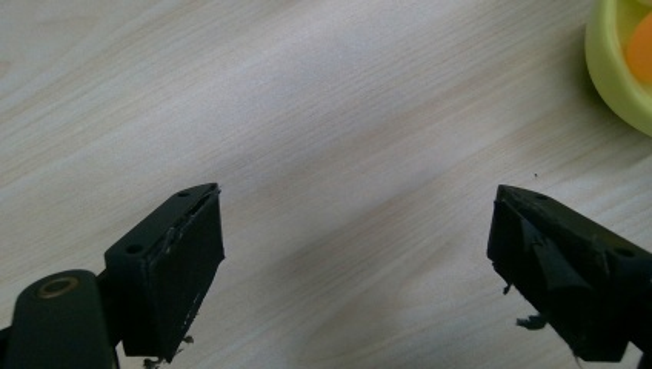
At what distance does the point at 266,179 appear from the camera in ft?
0.454

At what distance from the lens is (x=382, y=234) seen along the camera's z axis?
0.446 feet

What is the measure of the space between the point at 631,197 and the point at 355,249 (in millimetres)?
116

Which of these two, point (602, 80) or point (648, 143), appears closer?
point (602, 80)

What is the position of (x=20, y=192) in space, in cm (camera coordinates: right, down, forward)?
(-12.7, 0.3, 13.8)

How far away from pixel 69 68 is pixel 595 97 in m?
0.227

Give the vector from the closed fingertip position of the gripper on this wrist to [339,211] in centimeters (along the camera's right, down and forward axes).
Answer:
(-0.4, 0.3, 2.3)

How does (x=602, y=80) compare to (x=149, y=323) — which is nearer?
(x=149, y=323)

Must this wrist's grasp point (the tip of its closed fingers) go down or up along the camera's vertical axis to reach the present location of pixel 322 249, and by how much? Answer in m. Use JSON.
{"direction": "down", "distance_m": 0.019}

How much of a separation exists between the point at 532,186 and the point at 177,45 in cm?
16.3

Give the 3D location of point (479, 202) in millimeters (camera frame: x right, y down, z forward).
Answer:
(63, 7, 137)

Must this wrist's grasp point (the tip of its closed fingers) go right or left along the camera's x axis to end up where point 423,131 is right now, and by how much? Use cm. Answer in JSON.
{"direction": "right", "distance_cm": 3.1}

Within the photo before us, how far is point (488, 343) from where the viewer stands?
0.433ft

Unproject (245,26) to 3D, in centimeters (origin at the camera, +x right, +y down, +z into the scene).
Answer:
(-3.5, -6.9, 14.5)

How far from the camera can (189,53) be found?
144mm

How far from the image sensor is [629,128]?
0.140 meters

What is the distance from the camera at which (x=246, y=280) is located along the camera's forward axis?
13.4 cm

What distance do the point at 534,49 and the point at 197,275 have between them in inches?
6.24

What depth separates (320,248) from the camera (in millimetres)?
136

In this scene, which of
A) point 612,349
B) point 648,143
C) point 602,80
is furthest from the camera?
point 648,143

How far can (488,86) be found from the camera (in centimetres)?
14.2

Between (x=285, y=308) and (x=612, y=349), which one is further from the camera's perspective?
(x=285, y=308)

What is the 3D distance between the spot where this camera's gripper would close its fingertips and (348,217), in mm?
24

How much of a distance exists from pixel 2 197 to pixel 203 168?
85 mm

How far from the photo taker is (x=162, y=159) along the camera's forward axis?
0.139 m

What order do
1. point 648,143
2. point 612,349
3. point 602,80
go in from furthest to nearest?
1. point 648,143
2. point 602,80
3. point 612,349

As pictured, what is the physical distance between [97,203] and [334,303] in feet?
0.348
